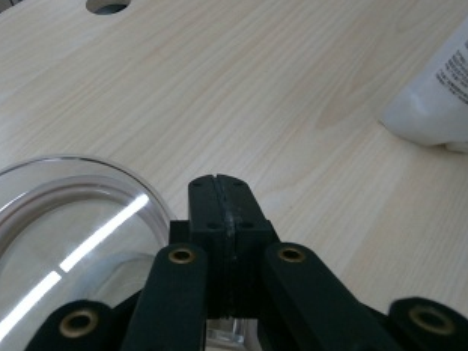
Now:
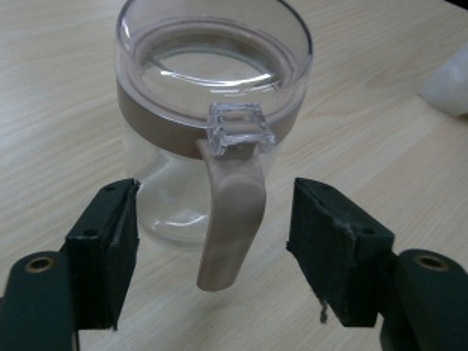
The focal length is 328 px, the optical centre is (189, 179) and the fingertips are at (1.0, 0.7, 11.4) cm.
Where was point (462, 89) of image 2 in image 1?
[429, 125]
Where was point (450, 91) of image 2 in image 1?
[416, 125]
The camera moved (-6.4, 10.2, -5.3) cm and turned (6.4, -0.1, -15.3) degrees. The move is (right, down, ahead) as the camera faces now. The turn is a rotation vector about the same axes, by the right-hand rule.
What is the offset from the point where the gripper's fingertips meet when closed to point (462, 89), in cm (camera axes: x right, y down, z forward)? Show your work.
Same point in image 1: (429, 125)
Lens distortion: small
Corrected for the turn = (429, 125) rotated by (-6.4, 0.1, 15.3) degrees = (430, 227)
Parallax in y = 227 - 89 = 138 px
Pixels from centre = 227 - 179 = 48 px
Depth = (focal length * move down - pixels from centre * move ahead) / parallax = (328 * 10.2 - 48 * (-5.3)) / 138 = (3345.6 - (-254.4)) / 138 = 3600 / 138 = 26.1 cm
Right of the camera ≈ 22.0 cm
Down from the camera ≈ -7.2 cm
From the fingertips = (right, down, depth) - fingertips = (22.0, -7.2, 26.1) - (1.0, 0.7, 11.4) = (21.0, -7.9, 14.7) cm
If I closed now, would that point be between the fingertips? no
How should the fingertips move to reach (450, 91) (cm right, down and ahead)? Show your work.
Same point in image 1: (416, 125)
Lens distortion: small
Corrected for the turn = (416, 125) rotated by (-6.4, 0.1, 15.3) degrees = (418, 223)
Parallax in y = 223 - 91 = 132 px
Pixels from centre = 223 - 179 = 44 px
Depth = (focal length * move down - pixels from centre * move ahead) / parallax = (328 * 10.2 - 44 * (-5.3)) / 132 = (3345.6 - (-233.2)) / 132 = 3578.8 / 132 = 27.1 cm
Right of the camera ≈ 21.8 cm
Down from the camera ≈ -7.4 cm
From the fingertips = (right, down, depth) - fingertips = (21.8, -7.4, 27.1) - (1.0, 0.7, 11.4) = (20.8, -8.1, 15.7) cm
If I closed now, would that point be between the fingertips? no
